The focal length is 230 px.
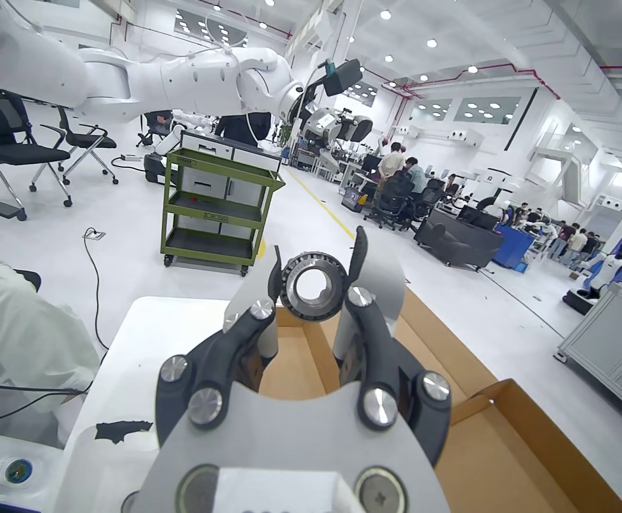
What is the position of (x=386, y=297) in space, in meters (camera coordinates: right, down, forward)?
(0.033, 0.020, 0.089)

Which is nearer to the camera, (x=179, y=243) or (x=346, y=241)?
(x=179, y=243)

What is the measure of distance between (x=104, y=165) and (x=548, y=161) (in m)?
7.29

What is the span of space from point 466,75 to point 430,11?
87.20 inches

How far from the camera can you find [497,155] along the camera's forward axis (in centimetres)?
476.8

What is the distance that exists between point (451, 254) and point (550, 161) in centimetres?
362.1

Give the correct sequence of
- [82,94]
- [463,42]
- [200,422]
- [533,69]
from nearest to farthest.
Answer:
[200,422]
[82,94]
[533,69]
[463,42]

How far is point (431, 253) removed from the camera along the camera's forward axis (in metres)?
3.42

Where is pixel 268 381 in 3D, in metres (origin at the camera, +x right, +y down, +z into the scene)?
(-0.071, 0.280, 0.470)

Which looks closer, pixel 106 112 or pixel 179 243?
pixel 106 112

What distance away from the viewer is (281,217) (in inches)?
112.23

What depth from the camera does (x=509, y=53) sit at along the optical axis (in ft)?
10.99

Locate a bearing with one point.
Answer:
(315, 294)

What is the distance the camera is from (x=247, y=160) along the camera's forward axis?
1.65m

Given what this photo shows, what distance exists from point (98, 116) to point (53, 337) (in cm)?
52.6

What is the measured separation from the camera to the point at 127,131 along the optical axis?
4.31m

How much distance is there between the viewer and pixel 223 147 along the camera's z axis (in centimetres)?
159.1

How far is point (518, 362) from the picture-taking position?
1.73 meters
